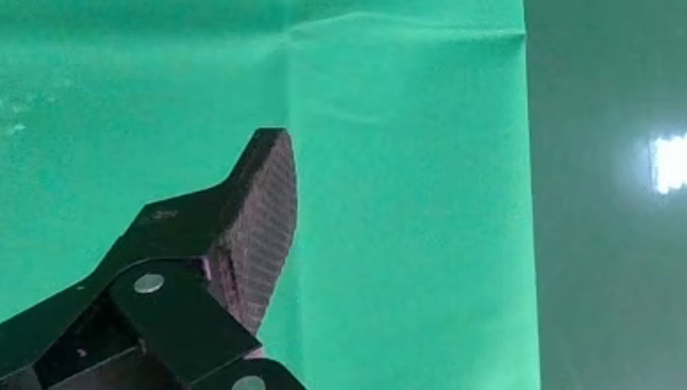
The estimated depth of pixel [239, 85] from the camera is 409 millimetres.
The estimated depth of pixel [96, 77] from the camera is 382 millimetres.
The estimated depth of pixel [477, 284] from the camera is 481 millimetres.
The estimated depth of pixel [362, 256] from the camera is 447 millimetres.
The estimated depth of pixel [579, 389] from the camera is 524 millimetres.
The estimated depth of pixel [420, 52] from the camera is 450 millimetres.
